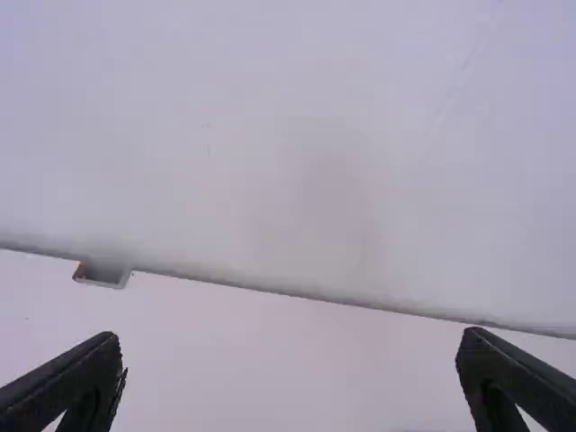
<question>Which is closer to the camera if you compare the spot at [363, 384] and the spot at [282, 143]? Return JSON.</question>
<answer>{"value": "spot at [282, 143]"}</answer>
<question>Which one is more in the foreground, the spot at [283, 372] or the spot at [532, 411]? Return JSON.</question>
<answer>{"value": "spot at [532, 411]"}</answer>
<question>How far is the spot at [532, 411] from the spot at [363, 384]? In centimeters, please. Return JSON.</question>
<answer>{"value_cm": 40.3}</answer>
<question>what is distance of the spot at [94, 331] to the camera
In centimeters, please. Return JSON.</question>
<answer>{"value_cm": 40.3}</answer>
